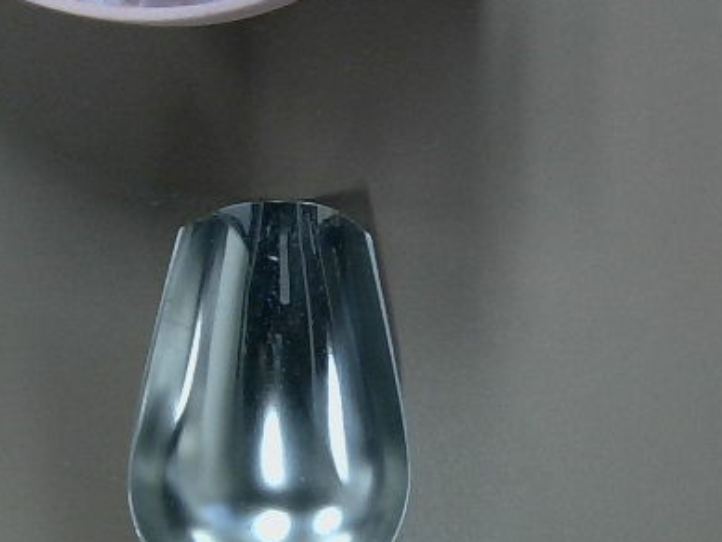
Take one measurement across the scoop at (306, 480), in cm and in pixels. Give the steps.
Actual size ≈ 9.7 cm
Opposite edges: (128, 480), (407, 480)
Size in the image = 407 - 128 = 279 px
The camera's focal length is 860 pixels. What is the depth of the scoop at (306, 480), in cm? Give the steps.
Depth = focal length · actual size / size in the image = 860 · 9.7 / 279 = 29.9 cm
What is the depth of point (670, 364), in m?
0.329
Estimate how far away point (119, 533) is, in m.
0.332
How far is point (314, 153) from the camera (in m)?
0.323
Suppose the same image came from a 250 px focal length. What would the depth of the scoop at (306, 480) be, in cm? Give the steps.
Depth = focal length · actual size / size in the image = 250 · 9.7 / 279 = 8.7 cm
